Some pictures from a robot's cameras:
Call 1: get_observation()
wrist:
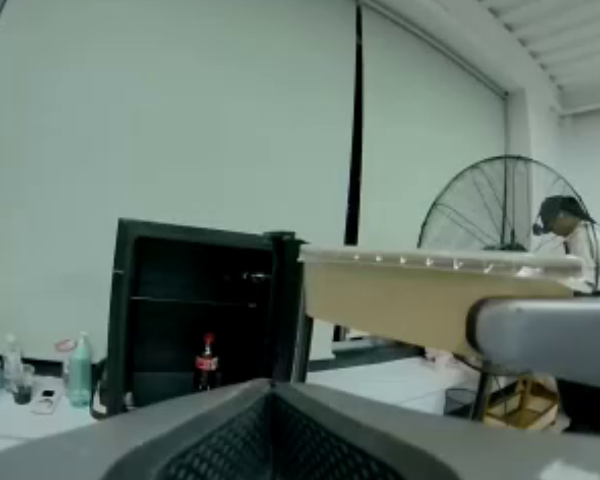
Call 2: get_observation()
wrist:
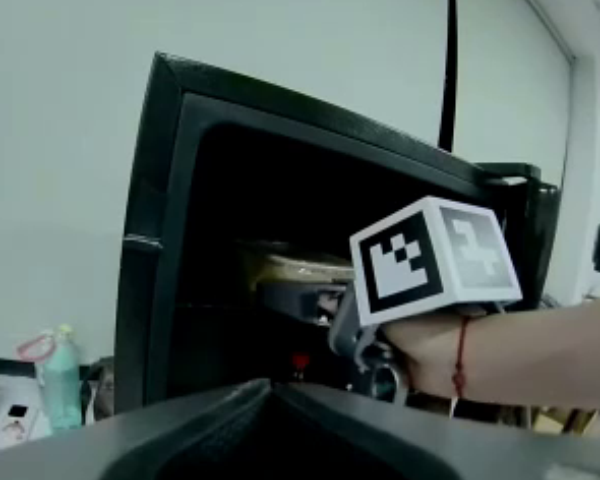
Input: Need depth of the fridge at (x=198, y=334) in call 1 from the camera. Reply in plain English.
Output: It's 0.848 meters away.
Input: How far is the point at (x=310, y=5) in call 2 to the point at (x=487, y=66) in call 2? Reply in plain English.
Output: 0.978 meters
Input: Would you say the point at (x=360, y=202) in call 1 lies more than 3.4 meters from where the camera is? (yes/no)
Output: No
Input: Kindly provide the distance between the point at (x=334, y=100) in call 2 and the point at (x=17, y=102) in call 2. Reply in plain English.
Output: About 0.809 meters.
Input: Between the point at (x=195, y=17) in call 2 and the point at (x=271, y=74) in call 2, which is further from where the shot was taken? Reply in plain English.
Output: The point at (x=271, y=74) in call 2 is farther.
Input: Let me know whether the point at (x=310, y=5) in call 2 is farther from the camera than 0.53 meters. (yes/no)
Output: Yes
